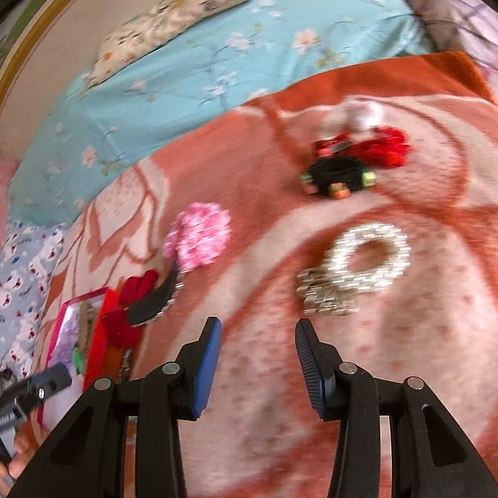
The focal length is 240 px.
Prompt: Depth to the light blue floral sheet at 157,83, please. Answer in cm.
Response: Its depth is about 36.9 cm.

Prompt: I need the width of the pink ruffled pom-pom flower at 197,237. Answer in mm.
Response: 78 mm wide.

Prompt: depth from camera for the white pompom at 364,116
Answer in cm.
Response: It's about 22.7 cm away.

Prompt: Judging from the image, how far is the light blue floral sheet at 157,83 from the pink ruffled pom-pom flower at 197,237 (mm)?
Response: 406 mm

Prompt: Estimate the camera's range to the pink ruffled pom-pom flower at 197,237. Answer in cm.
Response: That's 25.4 cm.

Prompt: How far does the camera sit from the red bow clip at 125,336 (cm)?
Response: I'd estimate 27.0 cm.

